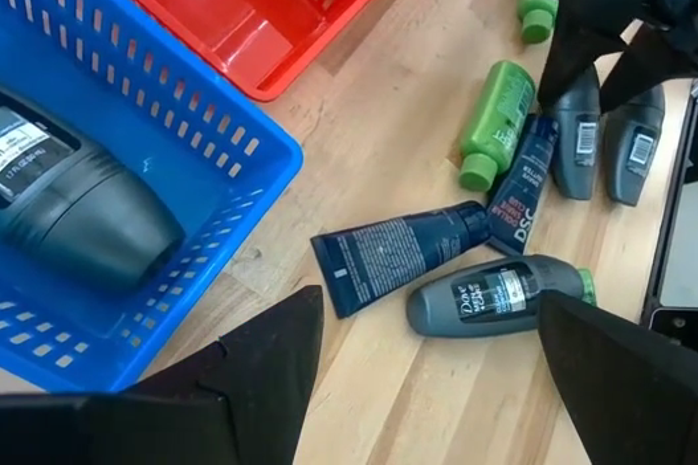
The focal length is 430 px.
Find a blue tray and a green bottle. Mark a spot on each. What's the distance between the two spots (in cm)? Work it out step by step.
Blue tray: at (66, 43), depth ≈ 17.6 cm
Green bottle: at (493, 127), depth ≈ 28.4 cm
Difference across the image ≈ 20.2 cm
Depth difference = 28.4 − 17.6 = 10.8 cm
Straight-line distance = √(difference across the image² + depth difference²) = √(20.2² + 10.8²) = 22.9 cm
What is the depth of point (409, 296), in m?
0.250
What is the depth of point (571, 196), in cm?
33.9
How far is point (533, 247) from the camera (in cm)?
31.8
